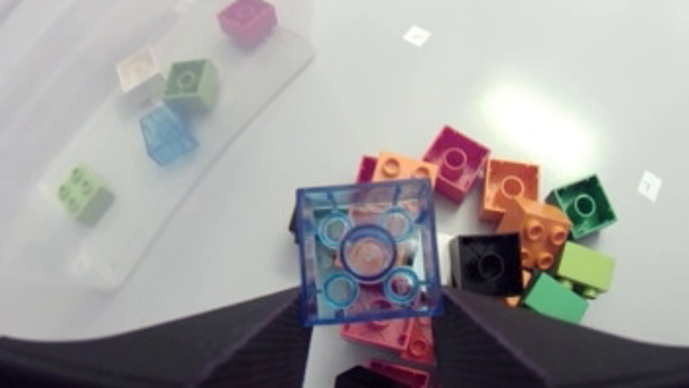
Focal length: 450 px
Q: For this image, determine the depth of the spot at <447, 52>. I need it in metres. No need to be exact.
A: Around 0.30 metres.
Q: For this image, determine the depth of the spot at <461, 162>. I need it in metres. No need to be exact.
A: Around 0.25 metres.
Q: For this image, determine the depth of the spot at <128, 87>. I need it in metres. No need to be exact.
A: Around 0.18 metres.
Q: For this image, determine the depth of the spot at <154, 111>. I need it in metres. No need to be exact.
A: Around 0.20 metres.
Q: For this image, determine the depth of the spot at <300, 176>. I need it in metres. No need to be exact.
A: Around 0.28 metres.
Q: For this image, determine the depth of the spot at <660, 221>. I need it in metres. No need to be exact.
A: Around 0.24 metres.
